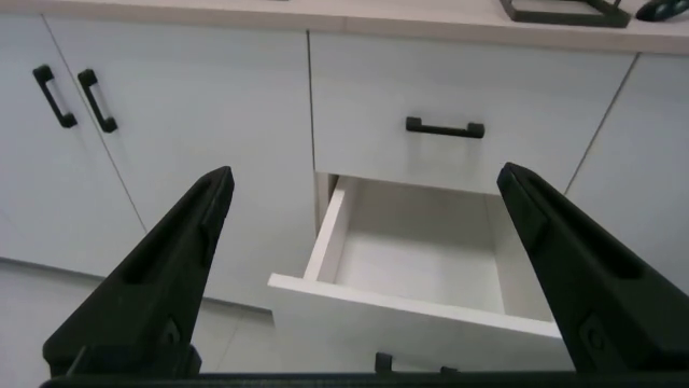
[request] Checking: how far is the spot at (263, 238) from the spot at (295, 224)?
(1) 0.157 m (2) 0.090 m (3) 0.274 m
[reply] 2
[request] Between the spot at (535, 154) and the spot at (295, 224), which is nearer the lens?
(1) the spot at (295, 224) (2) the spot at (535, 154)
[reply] 2
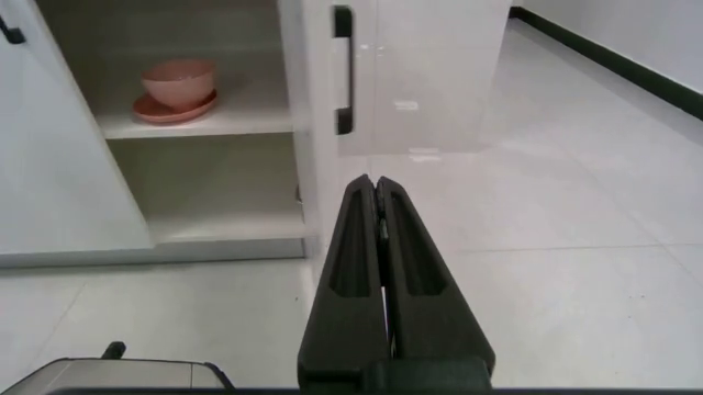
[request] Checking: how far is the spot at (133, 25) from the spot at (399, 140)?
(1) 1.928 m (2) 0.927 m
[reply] 2
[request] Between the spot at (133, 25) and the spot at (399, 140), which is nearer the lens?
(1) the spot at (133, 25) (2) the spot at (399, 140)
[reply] 1
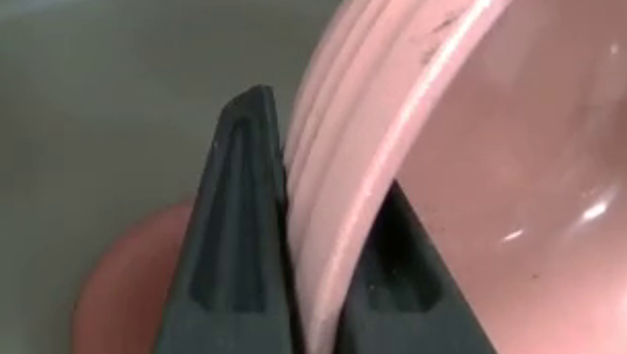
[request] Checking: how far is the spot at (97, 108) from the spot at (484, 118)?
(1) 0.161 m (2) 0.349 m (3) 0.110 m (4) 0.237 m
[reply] 2
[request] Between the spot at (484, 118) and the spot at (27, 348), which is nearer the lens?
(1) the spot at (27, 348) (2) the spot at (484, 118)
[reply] 2
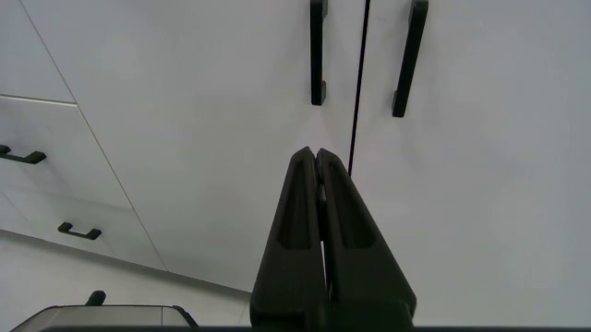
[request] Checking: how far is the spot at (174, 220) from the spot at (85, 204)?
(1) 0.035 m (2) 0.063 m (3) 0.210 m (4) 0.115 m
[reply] 3
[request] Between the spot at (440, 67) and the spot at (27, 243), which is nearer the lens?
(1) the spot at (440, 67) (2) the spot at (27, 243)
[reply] 1
